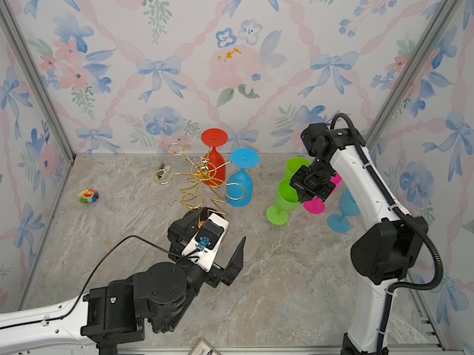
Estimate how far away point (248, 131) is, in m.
1.188
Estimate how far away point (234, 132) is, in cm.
118.5
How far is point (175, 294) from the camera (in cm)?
38.3
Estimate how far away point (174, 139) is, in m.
1.208
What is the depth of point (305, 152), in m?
1.274
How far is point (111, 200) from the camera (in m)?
1.101
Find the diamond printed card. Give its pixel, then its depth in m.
(203, 354), 0.769 m
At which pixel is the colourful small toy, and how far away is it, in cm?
(88, 196), 108.6 cm
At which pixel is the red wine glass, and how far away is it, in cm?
(213, 138), 85.4 cm
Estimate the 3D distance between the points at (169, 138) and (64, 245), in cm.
54.5
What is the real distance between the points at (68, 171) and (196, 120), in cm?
56.4
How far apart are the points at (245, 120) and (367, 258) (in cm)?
71.8
